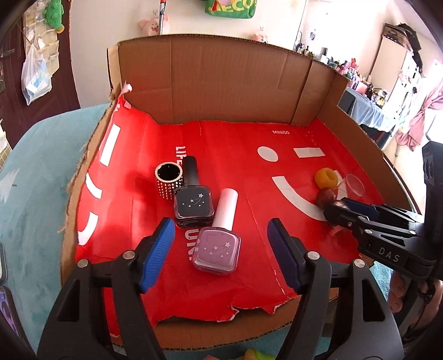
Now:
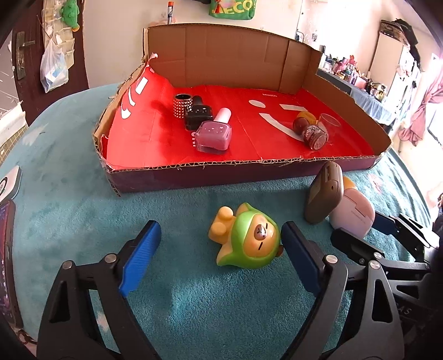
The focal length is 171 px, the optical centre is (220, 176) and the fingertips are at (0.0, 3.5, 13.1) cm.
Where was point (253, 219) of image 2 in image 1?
out of view
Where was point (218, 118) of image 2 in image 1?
[221, 215]
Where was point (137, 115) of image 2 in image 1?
[106, 216]
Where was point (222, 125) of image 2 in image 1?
[228, 236]
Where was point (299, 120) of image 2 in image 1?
[323, 192]
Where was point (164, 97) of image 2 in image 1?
[144, 154]
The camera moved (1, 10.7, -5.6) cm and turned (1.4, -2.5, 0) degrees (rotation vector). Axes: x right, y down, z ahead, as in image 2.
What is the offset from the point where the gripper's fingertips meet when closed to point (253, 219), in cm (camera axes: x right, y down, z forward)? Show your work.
Match in image 1: out of view, so can't triangulate
Depth by eye ≈ 10.1 cm
Right of the camera = (x − centre x) × depth ÷ focal length = (253 − 220) × 10.1 ÷ 171 = 1.9 cm
Down from the camera = (y − centre y) × depth ÷ focal length = (219 − 176) × 10.1 ÷ 171 = 2.5 cm
Offset = (right, down, depth) − fingertips = (1.9, 2.5, 10.1) − (0.0, 3.5, 13.1) = (1.9, -1.0, -3.0) cm
Between the fingers? maybe
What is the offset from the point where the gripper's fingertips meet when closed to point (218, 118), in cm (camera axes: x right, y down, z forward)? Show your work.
Match in image 1: (221, 215)
Lens distortion: small
Corrected for the turn = (221, 215) rotated by (-1.4, 2.5, 0) degrees = (228, 219)
Shift in y = 219 − 118 = 101 px
Pixels from centre = 219 − 176 = 43 px
Depth = (focal length × move down − pixels from centre × move ahead) ÷ shift = (171 × 10.7 − 43 × (-5.6)) ÷ 101 = (1829.7 − (-240.8)) ÷ 101 = 2070.5 ÷ 101 = 20.5 cm
Right of the camera ≈ -0.2 cm
Down from the camera ≈ -7.3 cm
Offset = (right, down, depth) − fingertips = (-0.2, -7.3, 20.5) − (0.0, 3.5, 13.1) = (-0.2, -10.8, 7.4) cm
Between the fingers? no
